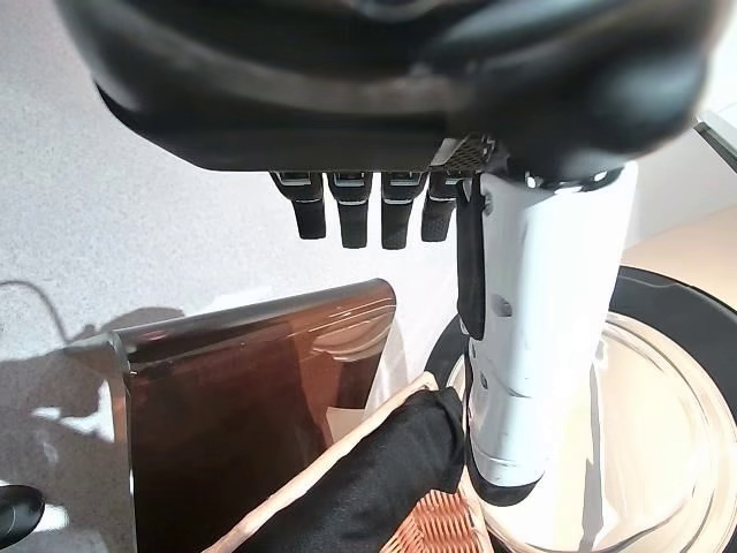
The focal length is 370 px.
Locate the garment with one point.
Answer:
(369,485)

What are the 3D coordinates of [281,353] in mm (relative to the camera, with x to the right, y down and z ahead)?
(-93, 78, 363)

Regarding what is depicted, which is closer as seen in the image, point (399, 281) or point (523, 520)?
point (523, 520)

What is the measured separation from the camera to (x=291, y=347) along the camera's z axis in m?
0.37

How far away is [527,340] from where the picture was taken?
8.6cm

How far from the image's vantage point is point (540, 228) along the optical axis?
0.07 m

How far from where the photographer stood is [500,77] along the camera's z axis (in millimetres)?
52

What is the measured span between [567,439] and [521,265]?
42.5cm

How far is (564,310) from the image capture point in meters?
0.08

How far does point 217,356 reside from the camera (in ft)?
1.04

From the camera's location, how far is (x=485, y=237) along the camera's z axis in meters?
0.08

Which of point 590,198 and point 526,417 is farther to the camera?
point 526,417

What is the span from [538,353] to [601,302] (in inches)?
0.70

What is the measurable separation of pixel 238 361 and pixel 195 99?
313mm

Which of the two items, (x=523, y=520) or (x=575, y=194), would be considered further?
(x=523, y=520)

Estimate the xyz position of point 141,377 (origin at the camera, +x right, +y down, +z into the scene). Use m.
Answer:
(-0.178, 0.078, 0.282)

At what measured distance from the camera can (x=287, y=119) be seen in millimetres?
58
